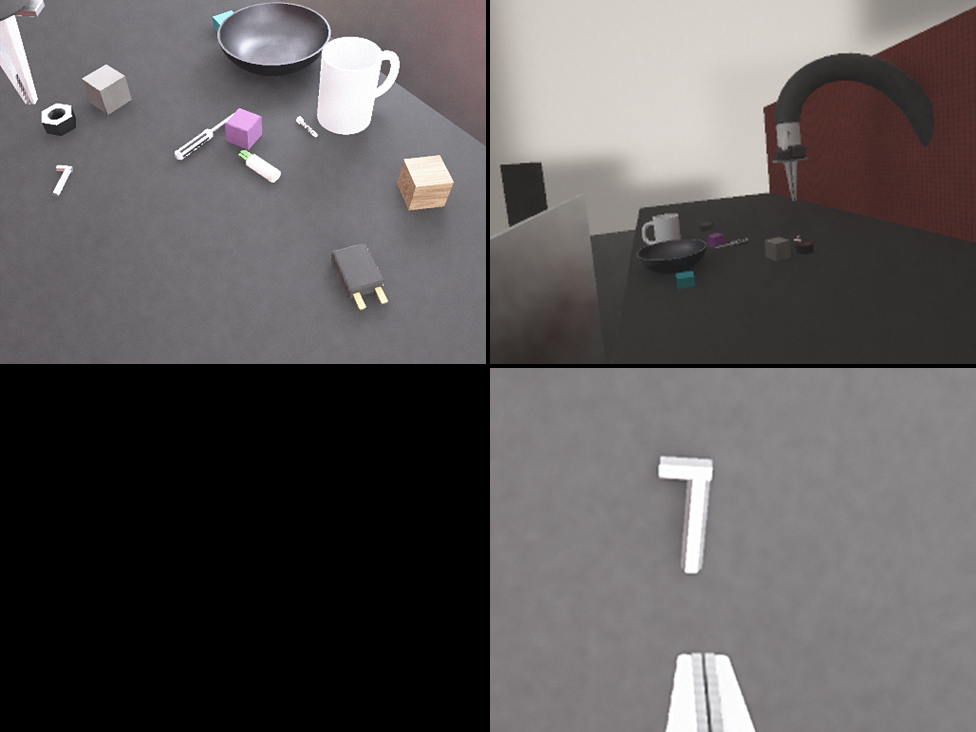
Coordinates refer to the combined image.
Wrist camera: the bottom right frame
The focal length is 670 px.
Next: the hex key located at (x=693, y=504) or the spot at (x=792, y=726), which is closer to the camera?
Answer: The hex key located at (x=693, y=504)
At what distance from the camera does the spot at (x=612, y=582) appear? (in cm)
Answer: 26.4 cm
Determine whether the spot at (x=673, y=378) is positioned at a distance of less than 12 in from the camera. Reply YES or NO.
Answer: YES
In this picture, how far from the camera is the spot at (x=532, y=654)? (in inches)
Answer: 10.9 in
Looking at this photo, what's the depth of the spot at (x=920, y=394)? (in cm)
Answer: 23.8 cm
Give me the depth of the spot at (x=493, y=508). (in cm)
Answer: 24.5 cm
